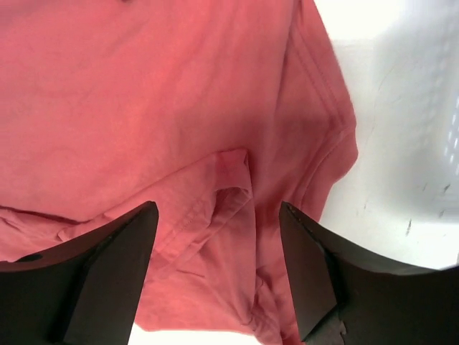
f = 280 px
What lateral correction lines the TCP up with the dusty red shirt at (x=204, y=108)?

left 13 mm

Depth reading at the dusty red shirt?

210 mm

